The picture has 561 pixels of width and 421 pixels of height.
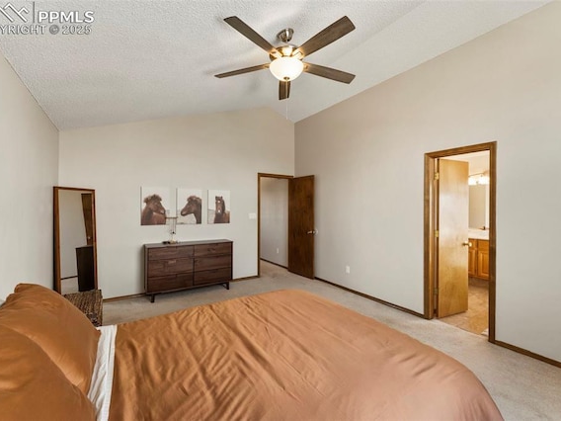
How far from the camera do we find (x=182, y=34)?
208 cm

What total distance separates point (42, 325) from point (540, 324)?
12.0 feet

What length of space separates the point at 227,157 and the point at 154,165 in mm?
1247

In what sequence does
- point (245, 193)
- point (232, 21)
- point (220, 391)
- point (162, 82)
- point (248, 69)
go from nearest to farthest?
point (220, 391), point (232, 21), point (248, 69), point (162, 82), point (245, 193)

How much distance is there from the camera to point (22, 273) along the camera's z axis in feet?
7.34

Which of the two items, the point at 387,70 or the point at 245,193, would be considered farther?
the point at 245,193

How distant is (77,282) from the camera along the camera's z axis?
3.69 m

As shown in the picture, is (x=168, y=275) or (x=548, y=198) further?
(x=168, y=275)

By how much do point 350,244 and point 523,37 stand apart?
319 centimetres

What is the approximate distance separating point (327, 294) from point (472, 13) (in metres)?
3.87

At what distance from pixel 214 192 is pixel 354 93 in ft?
9.34

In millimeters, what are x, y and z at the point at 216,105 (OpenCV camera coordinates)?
(-953, -1577, 4275)

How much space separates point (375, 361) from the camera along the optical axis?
4.48 ft

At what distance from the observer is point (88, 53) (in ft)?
6.58

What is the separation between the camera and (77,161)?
3.97 m

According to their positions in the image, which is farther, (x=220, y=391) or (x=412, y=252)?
(x=412, y=252)

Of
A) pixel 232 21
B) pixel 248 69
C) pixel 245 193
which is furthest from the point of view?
pixel 245 193

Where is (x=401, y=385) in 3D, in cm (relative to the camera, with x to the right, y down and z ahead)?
(51, 74, 118)

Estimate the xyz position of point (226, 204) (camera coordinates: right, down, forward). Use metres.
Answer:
(-0.98, -0.12, 5.18)

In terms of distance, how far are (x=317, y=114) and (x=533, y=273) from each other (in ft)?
13.2

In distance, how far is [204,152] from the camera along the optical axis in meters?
4.97

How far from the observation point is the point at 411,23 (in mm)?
2853

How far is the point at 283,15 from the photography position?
2.24 meters
